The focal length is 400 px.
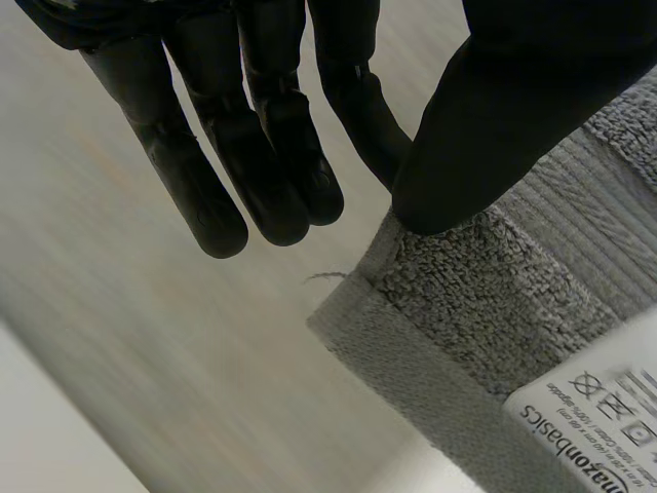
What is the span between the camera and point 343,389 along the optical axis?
580 millimetres

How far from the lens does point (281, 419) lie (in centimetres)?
56.0

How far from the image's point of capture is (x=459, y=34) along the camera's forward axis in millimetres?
636

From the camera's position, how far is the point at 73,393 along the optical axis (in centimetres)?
50.8

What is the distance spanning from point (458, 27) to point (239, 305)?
54.8cm

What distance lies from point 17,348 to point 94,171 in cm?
23.9

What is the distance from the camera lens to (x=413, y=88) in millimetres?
627

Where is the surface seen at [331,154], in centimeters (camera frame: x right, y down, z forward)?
(0.2, -14.1, 59.6)

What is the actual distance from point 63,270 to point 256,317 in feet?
0.836

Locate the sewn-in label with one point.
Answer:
(602, 416)

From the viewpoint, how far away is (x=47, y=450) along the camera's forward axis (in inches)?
17.16

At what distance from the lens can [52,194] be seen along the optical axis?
1.697ft

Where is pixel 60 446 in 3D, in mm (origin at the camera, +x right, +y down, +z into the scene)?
(-303, 221, 449)

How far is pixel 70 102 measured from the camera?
1.728ft

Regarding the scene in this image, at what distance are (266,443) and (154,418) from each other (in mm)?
153
